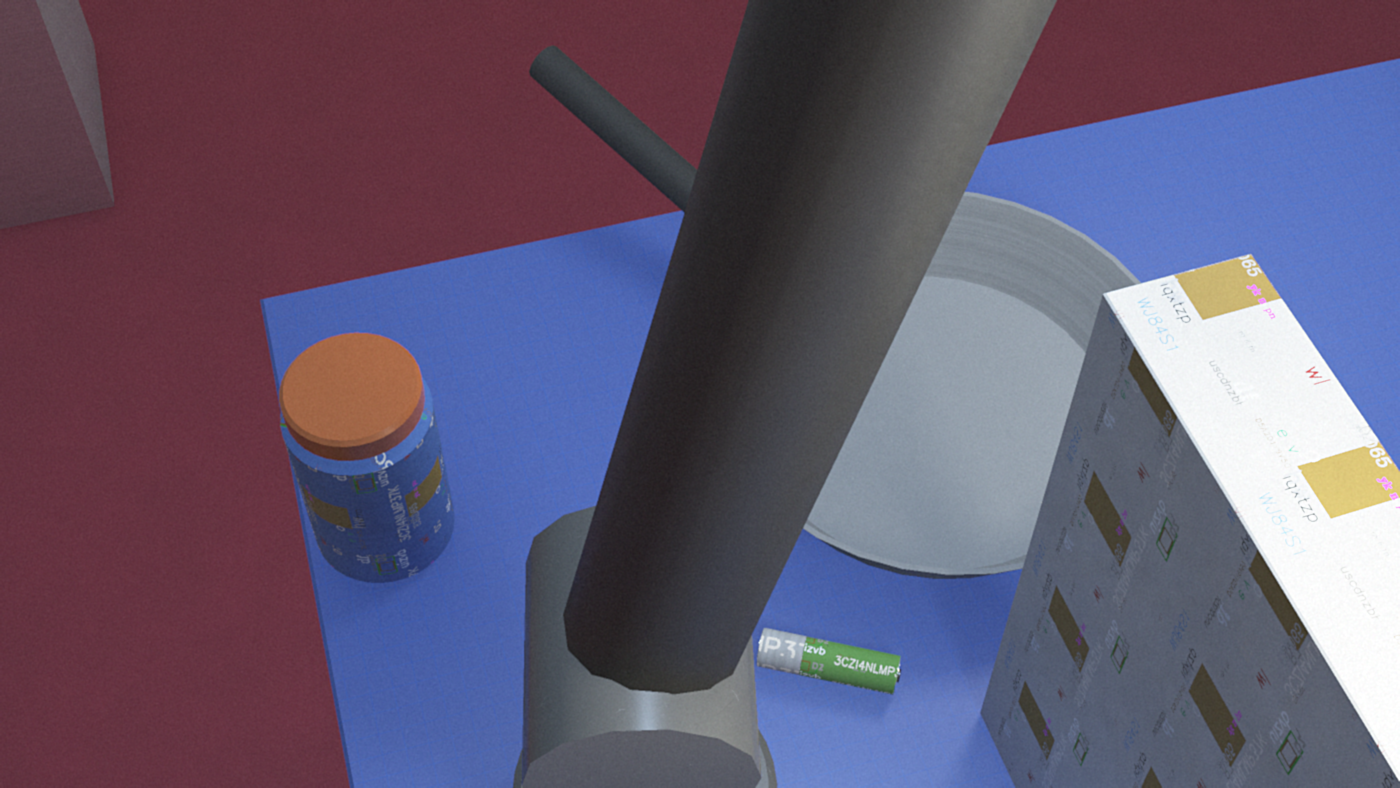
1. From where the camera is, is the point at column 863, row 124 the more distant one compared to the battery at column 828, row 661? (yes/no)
no
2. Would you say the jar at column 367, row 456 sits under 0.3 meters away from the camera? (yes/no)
no
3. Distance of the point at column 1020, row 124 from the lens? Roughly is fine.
approximately 2.06 meters
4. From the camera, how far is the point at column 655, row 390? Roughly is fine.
approximately 0.52 meters
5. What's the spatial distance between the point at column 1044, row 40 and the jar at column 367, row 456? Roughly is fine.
approximately 1.54 meters
